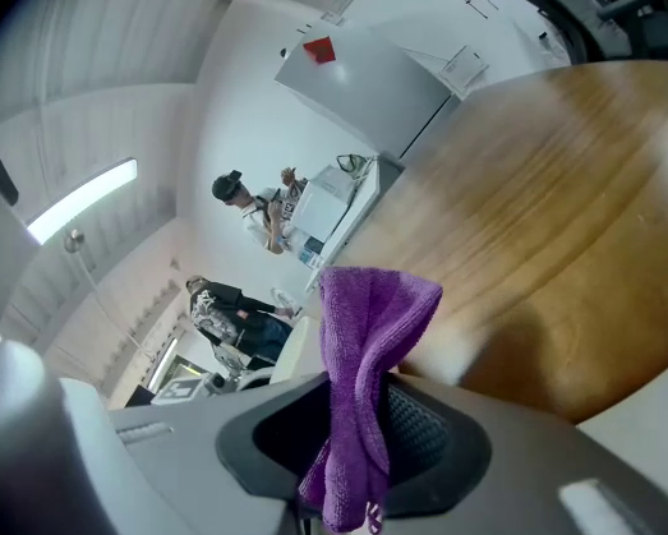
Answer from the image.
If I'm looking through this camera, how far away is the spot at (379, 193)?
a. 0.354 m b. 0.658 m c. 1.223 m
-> b.
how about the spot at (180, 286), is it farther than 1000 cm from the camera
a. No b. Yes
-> a.
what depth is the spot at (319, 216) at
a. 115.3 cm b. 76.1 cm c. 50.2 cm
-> a.
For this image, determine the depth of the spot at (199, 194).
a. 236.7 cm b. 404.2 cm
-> a.
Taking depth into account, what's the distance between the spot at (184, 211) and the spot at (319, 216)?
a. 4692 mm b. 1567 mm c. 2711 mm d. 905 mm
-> c.
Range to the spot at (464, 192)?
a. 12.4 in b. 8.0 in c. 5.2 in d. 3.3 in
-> b.
